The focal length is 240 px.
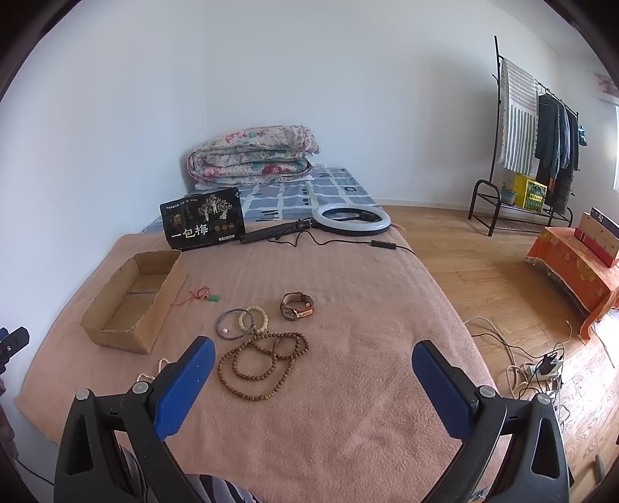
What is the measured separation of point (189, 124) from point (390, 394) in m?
1.641

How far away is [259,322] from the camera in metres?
0.404

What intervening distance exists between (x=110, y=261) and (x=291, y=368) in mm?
703

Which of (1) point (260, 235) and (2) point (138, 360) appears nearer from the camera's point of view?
(2) point (138, 360)

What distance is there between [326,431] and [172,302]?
15.11 inches

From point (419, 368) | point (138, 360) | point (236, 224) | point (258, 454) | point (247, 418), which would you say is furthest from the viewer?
point (236, 224)

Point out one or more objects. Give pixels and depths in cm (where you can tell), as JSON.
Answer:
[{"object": "dark bangle", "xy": [231, 328]}, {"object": "ring light", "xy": [351, 218]}, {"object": "watch", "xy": [297, 306], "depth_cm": 43.6}, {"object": "black printed box", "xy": [203, 224], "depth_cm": 61.5}, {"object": "empty cardboard box", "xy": [135, 299], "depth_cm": 43.8}, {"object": "cream bead bracelet", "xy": [253, 320]}]

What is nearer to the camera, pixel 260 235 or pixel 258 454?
pixel 258 454

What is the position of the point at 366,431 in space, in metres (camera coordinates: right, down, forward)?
(0.069, 0.203, 0.242)

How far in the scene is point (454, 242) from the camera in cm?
135.0

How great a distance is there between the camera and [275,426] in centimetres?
25.0

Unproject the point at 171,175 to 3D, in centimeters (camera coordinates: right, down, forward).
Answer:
(-75.0, -50.3, 104.8)

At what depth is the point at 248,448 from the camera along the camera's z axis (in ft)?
0.729

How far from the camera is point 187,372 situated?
0.080 m

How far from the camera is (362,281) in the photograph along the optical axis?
49.2 centimetres

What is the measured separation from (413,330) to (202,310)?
393mm

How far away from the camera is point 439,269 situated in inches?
43.29

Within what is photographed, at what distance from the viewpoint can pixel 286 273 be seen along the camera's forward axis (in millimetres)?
526
